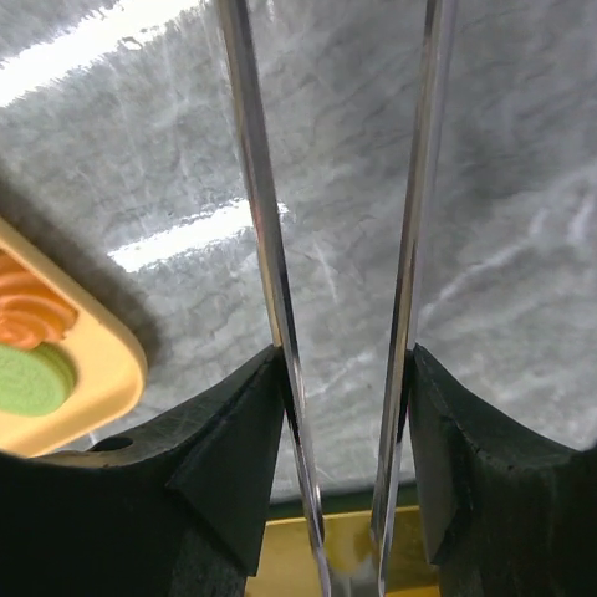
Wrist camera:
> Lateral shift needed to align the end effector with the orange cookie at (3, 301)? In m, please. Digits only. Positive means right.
-0.122
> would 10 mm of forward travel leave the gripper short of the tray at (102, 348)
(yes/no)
yes
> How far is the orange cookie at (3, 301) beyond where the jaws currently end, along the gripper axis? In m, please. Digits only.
0.026
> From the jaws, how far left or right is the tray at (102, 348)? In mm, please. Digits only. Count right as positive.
-103
